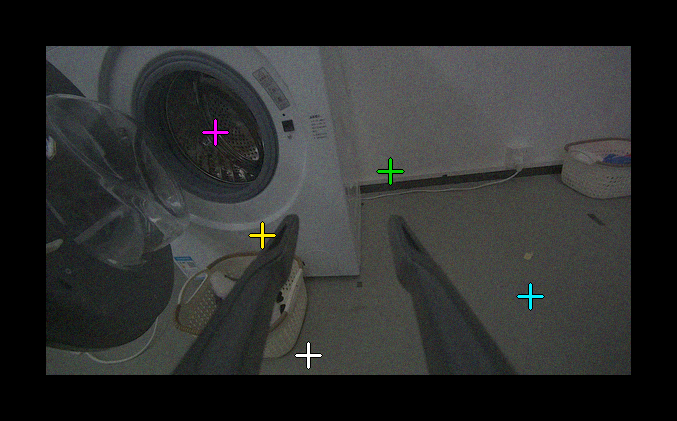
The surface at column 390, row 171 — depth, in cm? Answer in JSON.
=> {"result_cm": 106.0}
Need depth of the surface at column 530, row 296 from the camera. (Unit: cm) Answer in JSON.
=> {"result_cm": 55.8}
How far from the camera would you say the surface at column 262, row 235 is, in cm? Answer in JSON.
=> {"result_cm": 62.4}
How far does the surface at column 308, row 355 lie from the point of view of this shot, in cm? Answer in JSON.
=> {"result_cm": 54.2}
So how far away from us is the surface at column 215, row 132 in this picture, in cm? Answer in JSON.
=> {"result_cm": 77.1}
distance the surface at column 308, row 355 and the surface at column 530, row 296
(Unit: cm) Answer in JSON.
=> {"result_cm": 58.5}
